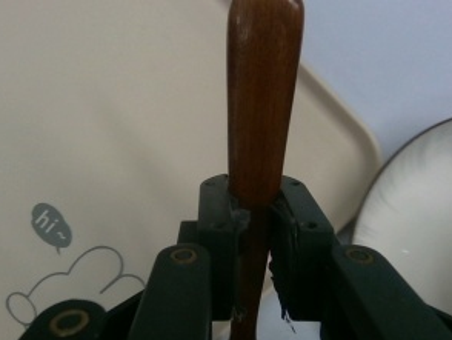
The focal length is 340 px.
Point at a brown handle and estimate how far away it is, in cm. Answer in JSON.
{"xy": [265, 20], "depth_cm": 7.0}
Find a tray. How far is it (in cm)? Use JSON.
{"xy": [62, 94], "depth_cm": 21.5}
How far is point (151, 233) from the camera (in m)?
0.203
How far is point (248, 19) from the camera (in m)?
0.071
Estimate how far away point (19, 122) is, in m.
0.213
